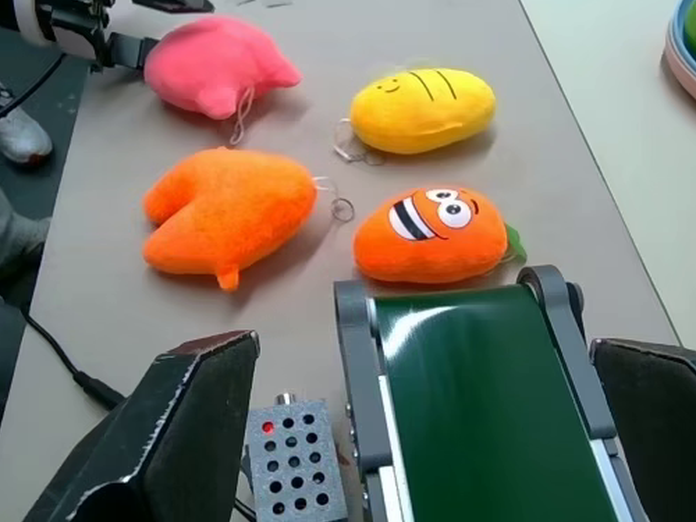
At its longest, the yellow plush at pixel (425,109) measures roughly 11 centimetres.
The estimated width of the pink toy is 9 centimetres.
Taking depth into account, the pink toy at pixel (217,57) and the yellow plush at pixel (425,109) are 15 centimetres apart.
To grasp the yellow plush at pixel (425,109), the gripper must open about 6 centimetres.
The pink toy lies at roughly 38 centimetres from the camera.
